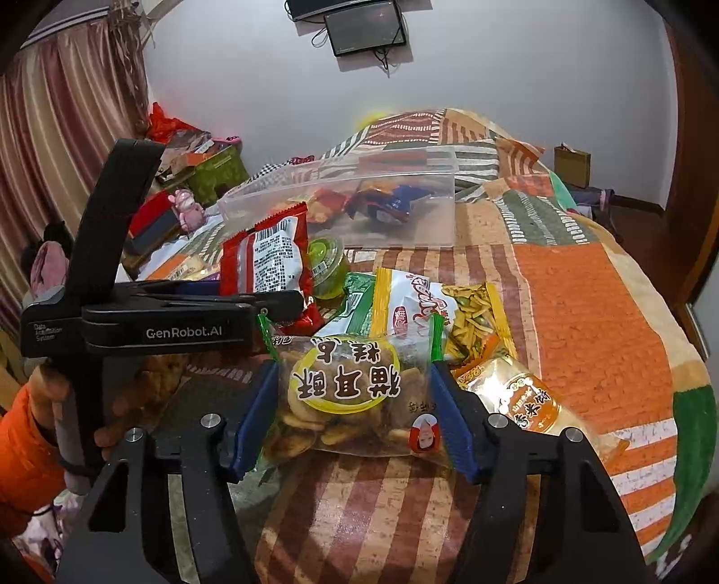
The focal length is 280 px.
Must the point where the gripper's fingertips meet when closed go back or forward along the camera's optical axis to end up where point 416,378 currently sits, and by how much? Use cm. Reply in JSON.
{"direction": "back", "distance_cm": 2.6}

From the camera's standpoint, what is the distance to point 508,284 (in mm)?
177

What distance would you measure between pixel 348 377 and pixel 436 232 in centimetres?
17.9

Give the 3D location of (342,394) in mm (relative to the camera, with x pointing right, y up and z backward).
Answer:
(-3, -35, -97)

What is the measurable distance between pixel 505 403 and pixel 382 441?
5.8 cm

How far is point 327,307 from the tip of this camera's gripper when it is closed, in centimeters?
8.3

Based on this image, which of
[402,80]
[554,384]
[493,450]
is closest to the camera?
[493,450]

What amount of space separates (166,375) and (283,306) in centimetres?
11.1

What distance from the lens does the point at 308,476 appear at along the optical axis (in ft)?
0.365

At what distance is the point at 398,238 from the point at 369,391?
18.2cm

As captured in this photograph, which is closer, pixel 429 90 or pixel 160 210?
pixel 160 210

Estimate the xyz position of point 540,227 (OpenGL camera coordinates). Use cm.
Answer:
(19.2, 7.2, -22.8)

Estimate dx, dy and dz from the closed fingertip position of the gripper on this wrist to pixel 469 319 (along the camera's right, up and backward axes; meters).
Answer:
(0.068, 0.024, -0.022)

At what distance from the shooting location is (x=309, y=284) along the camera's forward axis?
19.2 centimetres

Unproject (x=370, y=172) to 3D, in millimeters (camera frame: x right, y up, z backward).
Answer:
(31, 205, -420)

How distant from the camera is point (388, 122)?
62.3 cm

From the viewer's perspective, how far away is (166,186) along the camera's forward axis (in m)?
1.418

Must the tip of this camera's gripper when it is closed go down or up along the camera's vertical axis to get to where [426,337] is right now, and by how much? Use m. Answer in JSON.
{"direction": "up", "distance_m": 0.020}

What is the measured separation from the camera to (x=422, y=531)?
8.5 cm

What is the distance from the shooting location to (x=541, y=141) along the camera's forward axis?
1.143 metres

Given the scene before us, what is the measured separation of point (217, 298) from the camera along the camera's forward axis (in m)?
0.127

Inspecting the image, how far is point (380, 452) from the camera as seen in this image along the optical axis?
0.325 feet

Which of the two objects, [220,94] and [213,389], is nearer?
[213,389]

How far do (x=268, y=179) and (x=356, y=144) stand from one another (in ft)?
1.170

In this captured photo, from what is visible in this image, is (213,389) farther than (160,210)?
No

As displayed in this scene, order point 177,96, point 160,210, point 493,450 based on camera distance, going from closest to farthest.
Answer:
1. point 493,450
2. point 160,210
3. point 177,96

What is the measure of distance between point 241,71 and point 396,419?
2.014 m
